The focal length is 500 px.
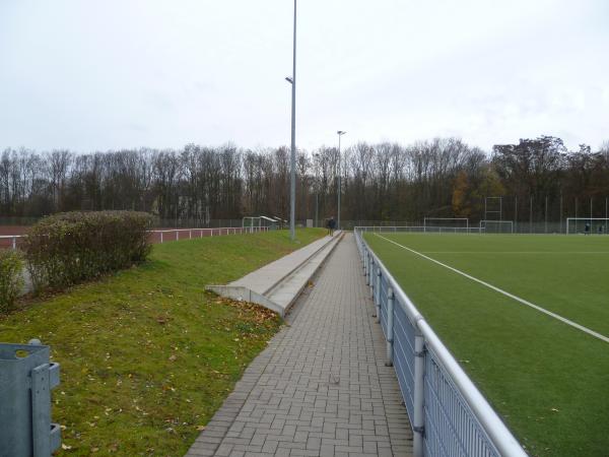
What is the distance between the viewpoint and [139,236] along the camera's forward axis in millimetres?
10195

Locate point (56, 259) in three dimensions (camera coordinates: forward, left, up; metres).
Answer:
(7.79, 3.88, -0.48)

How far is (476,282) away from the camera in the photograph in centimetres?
1524

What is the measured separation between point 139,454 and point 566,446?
3.44m

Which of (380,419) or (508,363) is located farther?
(508,363)

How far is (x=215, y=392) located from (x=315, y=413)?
1.18 m

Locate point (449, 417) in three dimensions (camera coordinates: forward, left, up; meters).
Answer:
(2.70, -0.78, -1.03)

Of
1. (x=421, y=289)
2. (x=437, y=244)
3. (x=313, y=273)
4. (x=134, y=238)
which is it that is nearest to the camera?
(x=134, y=238)

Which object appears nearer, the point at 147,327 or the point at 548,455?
the point at 548,455

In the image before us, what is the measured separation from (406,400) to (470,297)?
27.0 feet

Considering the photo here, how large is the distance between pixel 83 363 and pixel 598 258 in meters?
26.3

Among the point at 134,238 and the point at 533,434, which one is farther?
the point at 134,238

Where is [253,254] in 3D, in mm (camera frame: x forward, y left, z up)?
(20172, 2077, -1049)

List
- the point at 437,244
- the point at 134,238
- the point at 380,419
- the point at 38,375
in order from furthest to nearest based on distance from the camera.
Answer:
the point at 437,244, the point at 134,238, the point at 380,419, the point at 38,375

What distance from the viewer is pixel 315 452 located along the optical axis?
3969mm

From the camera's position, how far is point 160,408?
4648 mm

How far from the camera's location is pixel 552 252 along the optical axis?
99.7 ft

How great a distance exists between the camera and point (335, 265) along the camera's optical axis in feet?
71.6

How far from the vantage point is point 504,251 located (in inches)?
1220

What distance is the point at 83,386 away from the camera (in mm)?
4730

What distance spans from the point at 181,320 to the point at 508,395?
15.1 feet

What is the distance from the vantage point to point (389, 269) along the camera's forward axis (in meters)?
19.4

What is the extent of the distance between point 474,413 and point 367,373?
441 cm
